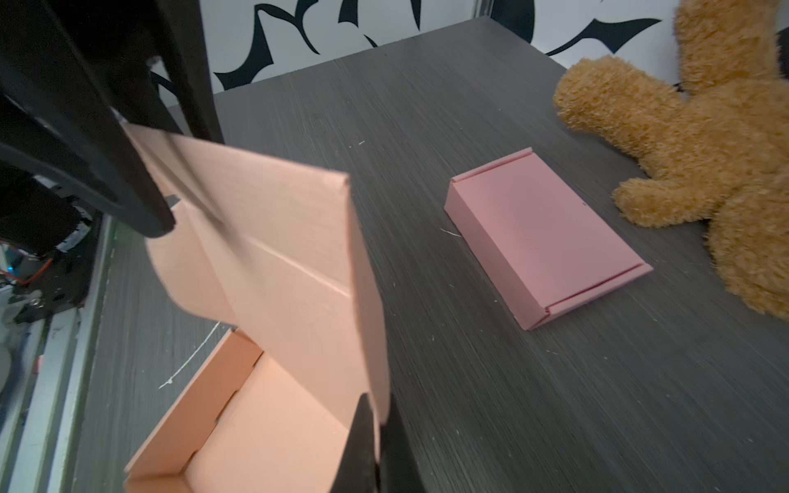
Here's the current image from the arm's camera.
(1) Across, is the pink box at x=554, y=259 bigger than 18 cm?
Solution: no
(2) how big is the pink box at x=554, y=259 lengthwise
(in cm)
Solution: 15.6 cm
(3) What's the spatial distance between the teddy bear at x=705, y=136 and the pink box at x=554, y=259 in cm?
Solution: 20.1 cm
(4) the pink box at x=554, y=259 or the paper box at x=261, y=262 nearer to camera
Solution: the paper box
